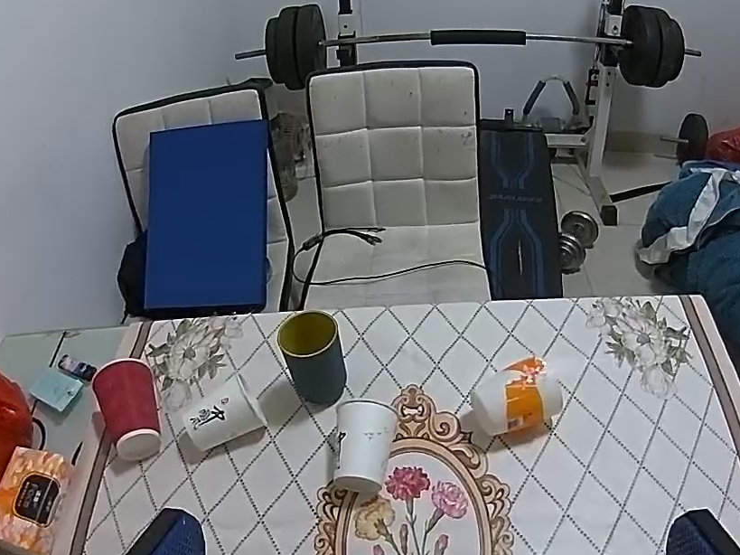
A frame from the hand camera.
To get the dark cup located at (311, 345) over to the red cup located at (125, 390), would it have to go right or left in the image? Answer: left
is a 30mm opening between the fingers wide enough for the dark cup located at (311, 345)? (yes/no) Answer: no
